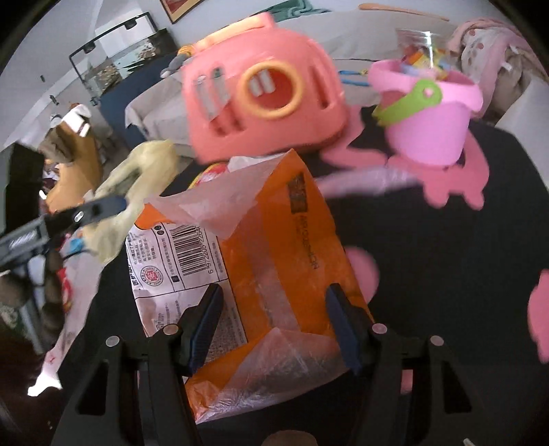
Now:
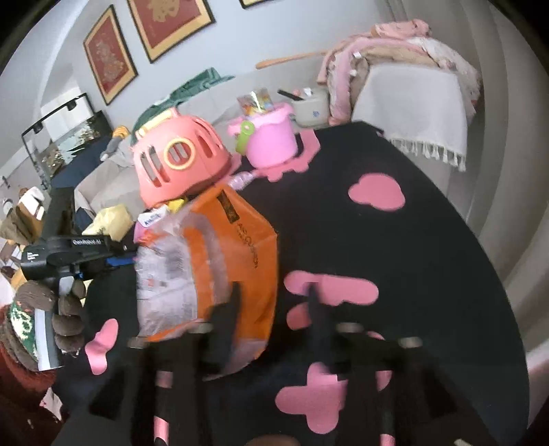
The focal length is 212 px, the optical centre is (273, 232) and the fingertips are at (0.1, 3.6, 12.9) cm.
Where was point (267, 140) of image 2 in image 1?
[442, 125]
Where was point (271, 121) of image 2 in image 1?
[464, 101]
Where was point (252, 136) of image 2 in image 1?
[426, 108]
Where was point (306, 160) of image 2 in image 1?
[480, 185]
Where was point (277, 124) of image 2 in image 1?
[468, 109]
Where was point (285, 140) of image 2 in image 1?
[461, 136]
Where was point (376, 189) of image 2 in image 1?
out of view
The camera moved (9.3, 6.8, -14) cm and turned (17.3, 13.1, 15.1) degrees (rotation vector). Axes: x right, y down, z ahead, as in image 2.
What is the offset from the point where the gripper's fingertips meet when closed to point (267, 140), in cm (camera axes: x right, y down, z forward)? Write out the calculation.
In image 1: (442, 125)
Lens distortion: too large to triangulate
Estimated depth ~ 30.4 cm
Right of the camera ~ -0.9 cm
Down from the camera ~ -14.2 cm
From the fingertips = (right, down, depth) - fingertips = (-0.9, -14.2, 30.4) - (0.1, 3.6, 12.9) = (-1.0, -17.8, 17.5) cm
Between the fingers? no
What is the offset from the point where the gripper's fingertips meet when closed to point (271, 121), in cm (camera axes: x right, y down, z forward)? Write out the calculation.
In image 1: (464, 101)
Lens distortion: too large to triangulate
Estimated depth ~ 27.8 cm
Right of the camera ~ -0.3 cm
Down from the camera ~ -16.2 cm
From the fingertips = (right, down, depth) - fingertips = (-0.3, -16.2, 27.8) - (0.1, 3.6, 12.9) = (-0.4, -19.8, 14.9) cm
Between the fingers? no
